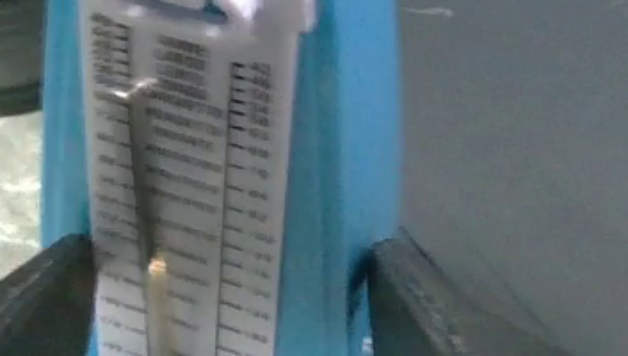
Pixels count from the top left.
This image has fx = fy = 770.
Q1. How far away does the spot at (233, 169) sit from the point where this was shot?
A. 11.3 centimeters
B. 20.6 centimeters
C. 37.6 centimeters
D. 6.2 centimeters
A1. A.

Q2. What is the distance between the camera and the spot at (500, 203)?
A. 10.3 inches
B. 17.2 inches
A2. A.

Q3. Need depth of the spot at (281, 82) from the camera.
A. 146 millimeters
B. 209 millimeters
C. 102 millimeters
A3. C.

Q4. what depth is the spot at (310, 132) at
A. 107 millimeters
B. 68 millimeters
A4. A.

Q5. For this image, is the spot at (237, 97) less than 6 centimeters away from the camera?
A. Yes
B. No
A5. B.

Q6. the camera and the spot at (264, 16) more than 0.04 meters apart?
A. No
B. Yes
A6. B.

